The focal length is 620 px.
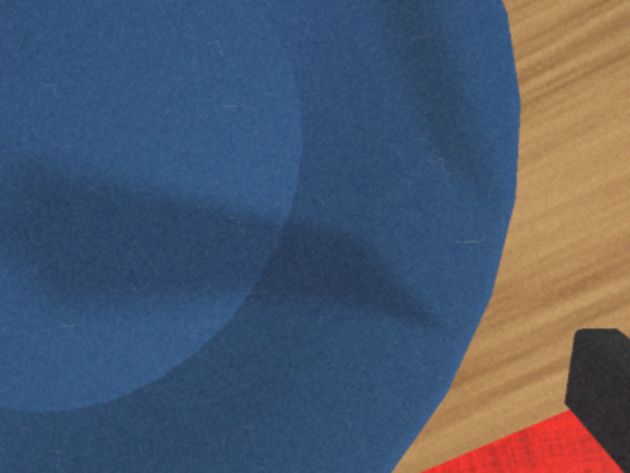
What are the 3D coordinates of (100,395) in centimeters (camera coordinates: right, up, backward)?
(-6.0, -4.4, -17.0)

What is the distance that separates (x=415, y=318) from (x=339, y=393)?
0.082ft

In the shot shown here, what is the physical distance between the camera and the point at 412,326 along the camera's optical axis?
14.3cm

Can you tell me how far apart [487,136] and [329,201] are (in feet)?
0.14

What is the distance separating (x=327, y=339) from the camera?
153mm

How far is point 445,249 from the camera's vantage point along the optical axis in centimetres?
14.6

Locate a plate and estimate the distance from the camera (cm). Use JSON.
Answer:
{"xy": [149, 208], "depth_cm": 18.1}

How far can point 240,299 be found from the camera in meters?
0.17

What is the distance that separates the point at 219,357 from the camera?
16.4 cm

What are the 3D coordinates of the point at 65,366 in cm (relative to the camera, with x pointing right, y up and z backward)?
(-7.1, -3.7, -17.5)

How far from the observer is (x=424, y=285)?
14.6 cm

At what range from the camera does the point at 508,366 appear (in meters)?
0.15

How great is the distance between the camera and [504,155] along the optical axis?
144mm

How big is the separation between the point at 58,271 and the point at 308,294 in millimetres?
78

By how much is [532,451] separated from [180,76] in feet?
0.47
